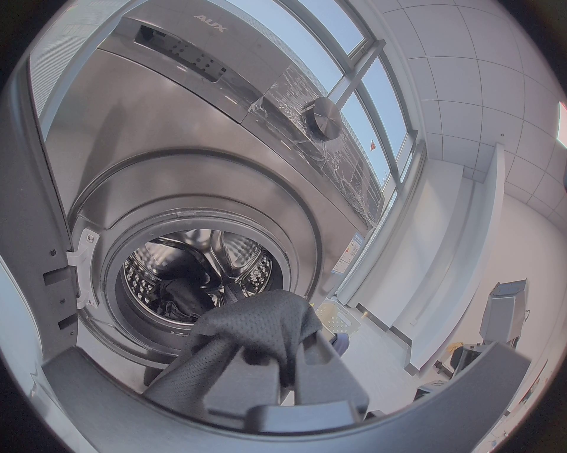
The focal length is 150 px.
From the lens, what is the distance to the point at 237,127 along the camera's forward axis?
0.14 meters

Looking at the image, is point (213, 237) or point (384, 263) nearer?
point (213, 237)

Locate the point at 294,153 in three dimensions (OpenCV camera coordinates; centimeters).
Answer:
(1.5, -9.2, 18.4)

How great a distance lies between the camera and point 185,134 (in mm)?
121

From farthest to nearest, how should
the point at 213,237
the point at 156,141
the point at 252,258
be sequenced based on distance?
the point at 252,258, the point at 213,237, the point at 156,141

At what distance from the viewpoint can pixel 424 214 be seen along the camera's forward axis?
1757mm

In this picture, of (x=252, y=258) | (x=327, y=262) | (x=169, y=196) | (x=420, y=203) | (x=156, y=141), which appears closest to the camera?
(x=156, y=141)

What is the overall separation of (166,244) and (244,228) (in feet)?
1.25

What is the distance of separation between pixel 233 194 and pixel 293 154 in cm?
9.1

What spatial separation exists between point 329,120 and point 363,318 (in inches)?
94.64

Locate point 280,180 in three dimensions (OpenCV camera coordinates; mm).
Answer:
(-3, -59, 196)

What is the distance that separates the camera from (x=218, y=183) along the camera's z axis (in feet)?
0.55

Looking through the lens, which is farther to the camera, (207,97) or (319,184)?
(319,184)

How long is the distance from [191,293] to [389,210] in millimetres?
2410

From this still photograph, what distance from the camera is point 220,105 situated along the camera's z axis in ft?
0.41

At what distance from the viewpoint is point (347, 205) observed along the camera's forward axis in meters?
0.28

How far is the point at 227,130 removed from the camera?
13.9 cm

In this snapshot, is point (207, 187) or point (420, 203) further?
point (420, 203)

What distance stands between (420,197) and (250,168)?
273.6 centimetres

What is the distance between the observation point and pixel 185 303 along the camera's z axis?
1.084 feet

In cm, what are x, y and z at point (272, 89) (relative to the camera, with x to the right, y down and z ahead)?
(-1.1, -15.0, 13.4)

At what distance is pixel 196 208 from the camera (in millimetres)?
162

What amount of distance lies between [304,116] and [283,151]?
5.3 centimetres
